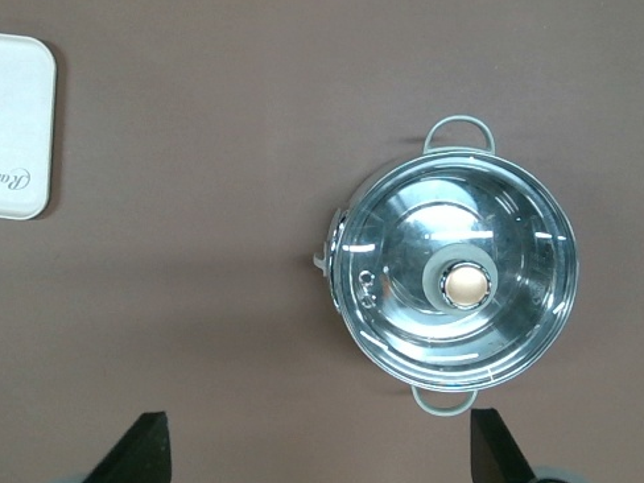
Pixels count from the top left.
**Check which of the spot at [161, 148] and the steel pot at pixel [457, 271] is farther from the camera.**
the spot at [161, 148]

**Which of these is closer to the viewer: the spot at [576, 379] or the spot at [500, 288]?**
the spot at [500, 288]

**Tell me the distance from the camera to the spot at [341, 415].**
about 657 millimeters

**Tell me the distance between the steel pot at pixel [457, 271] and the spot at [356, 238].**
about 116 millimeters

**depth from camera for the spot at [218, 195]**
about 636 millimeters

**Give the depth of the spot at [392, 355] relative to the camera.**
about 513 millimeters

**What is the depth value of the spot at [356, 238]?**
about 519 millimeters

